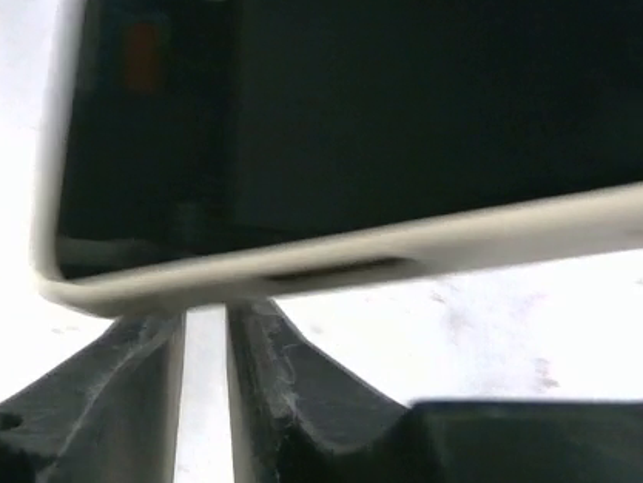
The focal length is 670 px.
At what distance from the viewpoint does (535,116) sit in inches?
2.73

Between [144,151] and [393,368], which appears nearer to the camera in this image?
[144,151]

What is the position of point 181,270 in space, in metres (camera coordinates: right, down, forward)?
(-0.019, 0.004, 0.087)

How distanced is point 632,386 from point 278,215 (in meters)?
0.39

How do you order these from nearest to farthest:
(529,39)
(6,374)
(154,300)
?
1. (529,39)
2. (154,300)
3. (6,374)

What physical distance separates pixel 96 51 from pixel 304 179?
0.05m

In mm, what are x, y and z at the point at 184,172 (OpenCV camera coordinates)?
(-19, -10, 92)

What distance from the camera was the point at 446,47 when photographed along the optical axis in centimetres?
7.7

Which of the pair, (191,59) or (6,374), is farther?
(6,374)

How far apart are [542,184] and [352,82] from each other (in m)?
0.03

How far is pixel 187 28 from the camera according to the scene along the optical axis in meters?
0.10

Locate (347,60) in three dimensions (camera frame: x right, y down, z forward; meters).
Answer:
(0.003, -0.022, 0.083)

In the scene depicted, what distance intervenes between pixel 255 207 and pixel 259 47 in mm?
24

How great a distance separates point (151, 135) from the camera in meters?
0.10

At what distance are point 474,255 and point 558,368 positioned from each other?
1.197 feet

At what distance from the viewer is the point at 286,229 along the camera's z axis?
81 millimetres

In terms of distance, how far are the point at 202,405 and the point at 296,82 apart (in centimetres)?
29.3

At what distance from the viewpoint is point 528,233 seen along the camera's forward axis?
0.07 metres

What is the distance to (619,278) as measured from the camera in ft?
1.45

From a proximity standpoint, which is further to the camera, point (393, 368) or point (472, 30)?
point (393, 368)

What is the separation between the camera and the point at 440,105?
0.07 m

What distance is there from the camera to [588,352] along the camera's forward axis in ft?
1.38

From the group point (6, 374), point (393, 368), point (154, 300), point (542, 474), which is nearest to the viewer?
point (542, 474)
